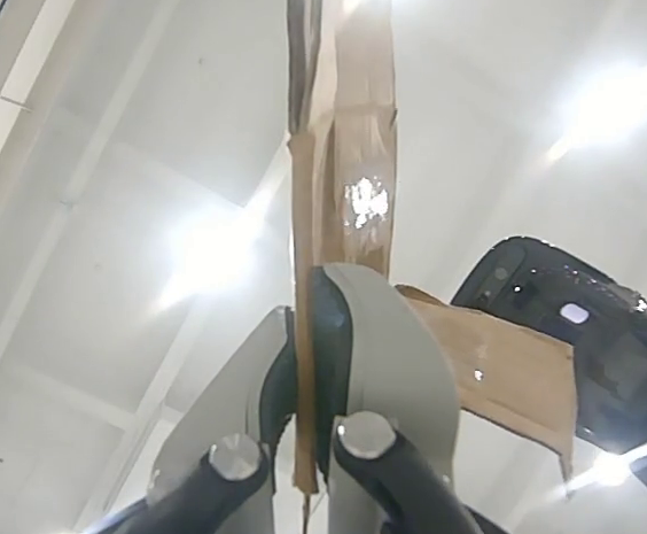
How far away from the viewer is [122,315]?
427.2 centimetres

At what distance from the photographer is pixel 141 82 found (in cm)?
415.0

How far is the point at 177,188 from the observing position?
4.140m

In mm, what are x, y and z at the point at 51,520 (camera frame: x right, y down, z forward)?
(-2263, 2157, 4371)

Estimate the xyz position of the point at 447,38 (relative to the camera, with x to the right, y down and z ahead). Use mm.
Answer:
(970, -1681, 4216)

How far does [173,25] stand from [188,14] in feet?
0.451

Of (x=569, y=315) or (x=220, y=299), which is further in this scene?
(x=220, y=299)

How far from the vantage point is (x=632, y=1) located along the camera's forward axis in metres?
4.208

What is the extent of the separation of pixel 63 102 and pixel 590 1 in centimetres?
397.1

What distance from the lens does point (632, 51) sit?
427.1cm

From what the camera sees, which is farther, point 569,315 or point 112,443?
point 112,443

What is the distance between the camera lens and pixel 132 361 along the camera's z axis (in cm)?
432.1

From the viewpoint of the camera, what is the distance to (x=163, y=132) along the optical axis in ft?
13.747

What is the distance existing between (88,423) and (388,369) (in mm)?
4743

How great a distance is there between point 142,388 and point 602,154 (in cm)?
406.7

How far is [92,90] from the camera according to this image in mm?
4171

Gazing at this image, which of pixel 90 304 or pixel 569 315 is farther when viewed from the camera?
pixel 90 304
